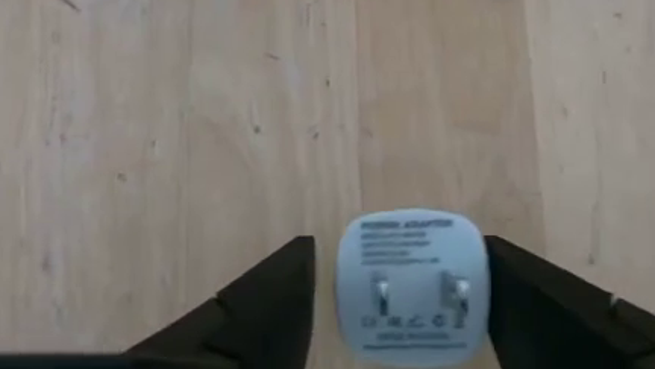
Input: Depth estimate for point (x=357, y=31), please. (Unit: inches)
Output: It's about 5 inches away.
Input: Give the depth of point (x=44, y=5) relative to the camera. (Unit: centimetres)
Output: That's 14 centimetres.
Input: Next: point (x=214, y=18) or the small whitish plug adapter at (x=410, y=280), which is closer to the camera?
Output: The small whitish plug adapter at (x=410, y=280).
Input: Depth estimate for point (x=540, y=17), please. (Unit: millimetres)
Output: About 132 millimetres.
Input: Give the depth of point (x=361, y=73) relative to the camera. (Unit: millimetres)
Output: Point (x=361, y=73) sits about 133 millimetres away.
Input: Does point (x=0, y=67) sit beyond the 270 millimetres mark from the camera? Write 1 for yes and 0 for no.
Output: 0
